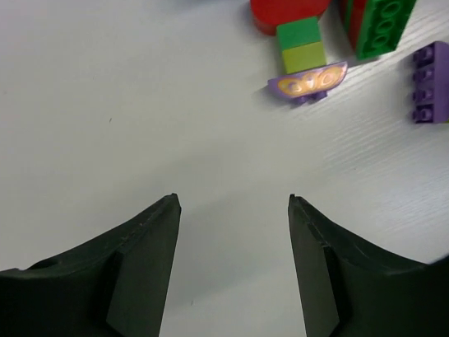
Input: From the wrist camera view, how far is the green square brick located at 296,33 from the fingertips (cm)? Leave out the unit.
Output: 15.9
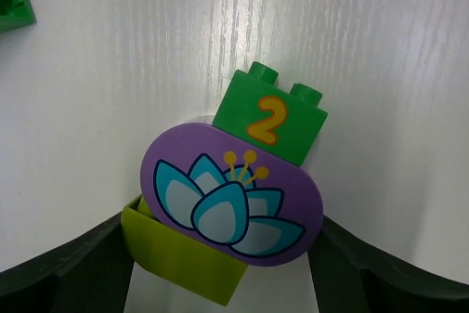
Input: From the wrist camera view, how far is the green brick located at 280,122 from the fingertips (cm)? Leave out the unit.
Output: 5.4
